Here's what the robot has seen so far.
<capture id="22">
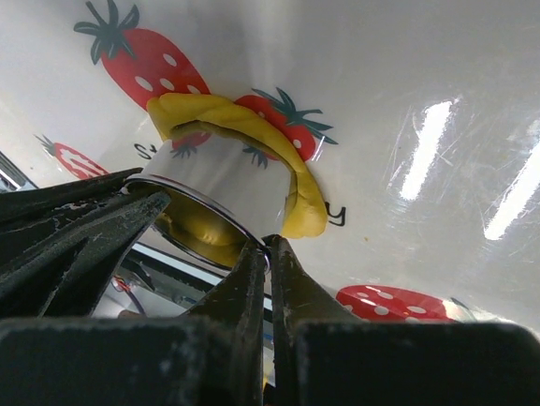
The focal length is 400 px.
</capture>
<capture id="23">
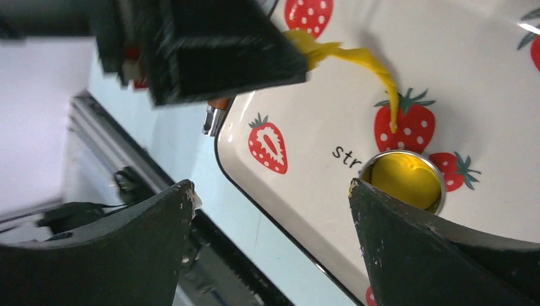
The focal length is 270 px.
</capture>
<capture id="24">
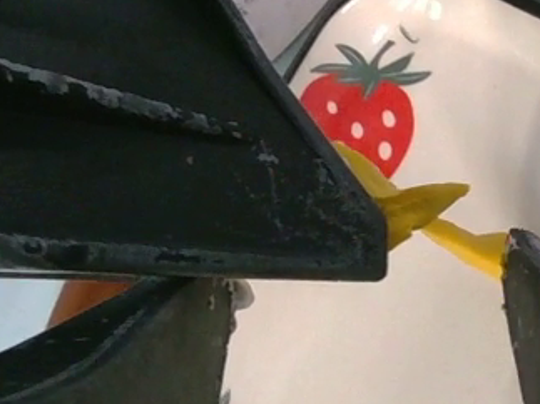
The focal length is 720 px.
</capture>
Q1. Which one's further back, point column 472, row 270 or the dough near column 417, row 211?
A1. point column 472, row 270

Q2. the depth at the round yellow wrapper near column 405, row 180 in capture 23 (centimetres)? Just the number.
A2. 21.7

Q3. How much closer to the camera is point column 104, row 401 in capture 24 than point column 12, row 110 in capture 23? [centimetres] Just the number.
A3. 39.4

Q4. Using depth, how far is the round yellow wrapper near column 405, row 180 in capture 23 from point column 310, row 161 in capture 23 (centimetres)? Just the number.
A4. 8.9

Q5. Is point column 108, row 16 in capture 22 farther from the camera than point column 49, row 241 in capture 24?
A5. yes

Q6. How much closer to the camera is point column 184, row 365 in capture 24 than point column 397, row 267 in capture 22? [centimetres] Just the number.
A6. 5.8

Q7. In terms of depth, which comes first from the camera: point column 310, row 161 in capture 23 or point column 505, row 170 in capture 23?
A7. point column 505, row 170 in capture 23

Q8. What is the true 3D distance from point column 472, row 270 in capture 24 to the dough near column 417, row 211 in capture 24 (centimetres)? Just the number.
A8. 11.7

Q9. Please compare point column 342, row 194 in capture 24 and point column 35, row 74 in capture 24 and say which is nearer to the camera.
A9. point column 35, row 74 in capture 24

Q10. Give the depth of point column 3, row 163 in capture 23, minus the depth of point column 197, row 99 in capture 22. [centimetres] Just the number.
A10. 38.2

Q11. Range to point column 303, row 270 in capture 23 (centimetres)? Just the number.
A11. 30.4

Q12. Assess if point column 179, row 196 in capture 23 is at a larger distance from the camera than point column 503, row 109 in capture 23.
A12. no

